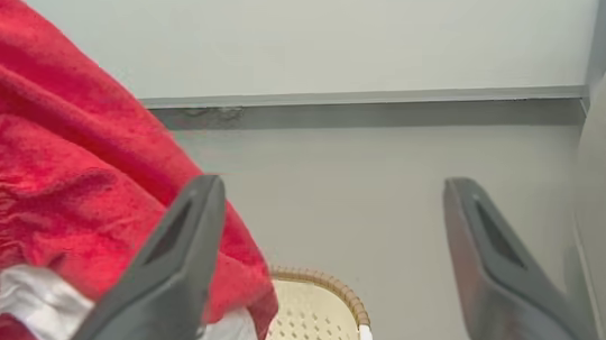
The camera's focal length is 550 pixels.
**Question:** Please identify which of pixel 93,222 and pixel 462,194 is nearest the camera. Tell me briefly.
**Answer:** Between pixel 93,222 and pixel 462,194, the lens is nearest to pixel 462,194.

**Question:** Please identify which of pixel 166,285 and pixel 74,5 is nearest the camera. Tell me briefly.
**Answer:** Between pixel 166,285 and pixel 74,5, the lens is nearest to pixel 166,285.

**Question:** Please identify which of pixel 521,122 and pixel 376,285 is nearest the camera. Tell me briefly.
**Answer:** Between pixel 521,122 and pixel 376,285, the lens is nearest to pixel 376,285.

**Question:** how far away is pixel 462,194 from pixel 478,140
Give it in millimeters. Tell me briefly.
**Answer:** The segment joining pixel 478,140 and pixel 462,194 has a length of 756 millimetres.

**Question:** how far away is pixel 478,140 from the camera in this shot
Give it in millimeters. Tell me briefly.
**Answer:** The distance from the camera to pixel 478,140 is 820 millimetres.

